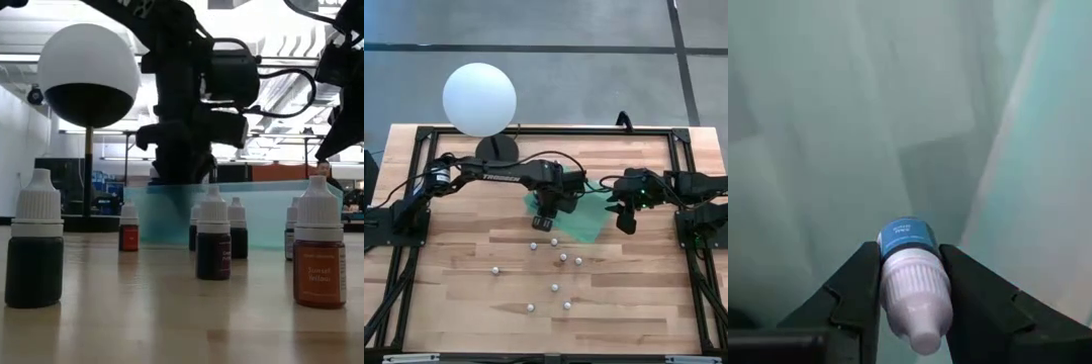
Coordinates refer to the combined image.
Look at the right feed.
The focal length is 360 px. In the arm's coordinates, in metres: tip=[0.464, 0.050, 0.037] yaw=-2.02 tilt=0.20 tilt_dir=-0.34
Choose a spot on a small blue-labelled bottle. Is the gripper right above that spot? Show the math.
Small blue-labelled bottle: pixel (912, 279)
Spot straight below the gripper: (917, 263)
Gap right in the picture ≈ -0.004 m
Gap up in the picture ≈ 0.005 m (as if seen from straight overhead; perspective puts the point's pixel below the landing spot)
Picture right, in the arm's axes = (cos(yaw), sin(yaw)) = (cos(-2.02), sin(-2.02)) = (-0.434, -0.901)
Picture up, in the arm's axes = (-sin(yaw), cos(yaw)) = (0.901, -0.434)
Move = gap right × picture right + gap up × picture up = -0.004 × (-0.434, -0.901) + 0.005 × (0.901, -0.434) = (0.006, 0.001) m
New position = tip + move = (0.464, 0.050) + (0.006, 0.001) = (0.470, 0.051) m
Distance to move = √(0.006² + 0.001²) = 0.006 m
Lined up (within 0.02 m)? 0.006 < 0.02, so yes
